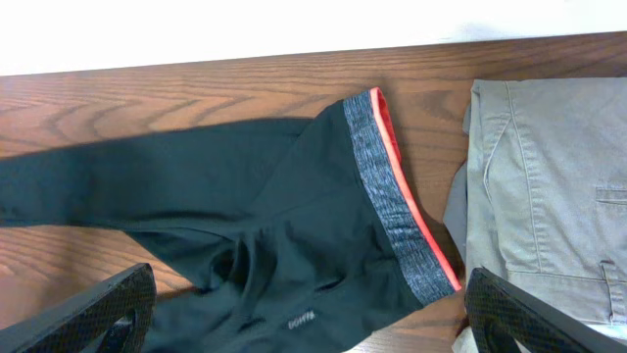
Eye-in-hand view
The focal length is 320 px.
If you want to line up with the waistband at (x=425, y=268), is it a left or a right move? Right.
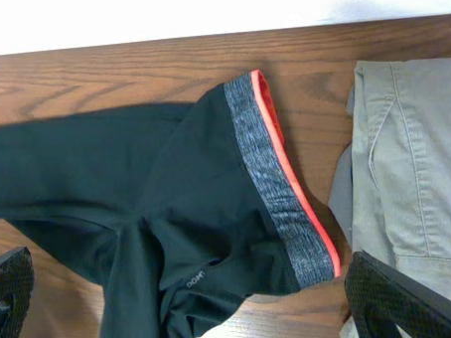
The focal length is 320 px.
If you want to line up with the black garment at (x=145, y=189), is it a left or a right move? Left.
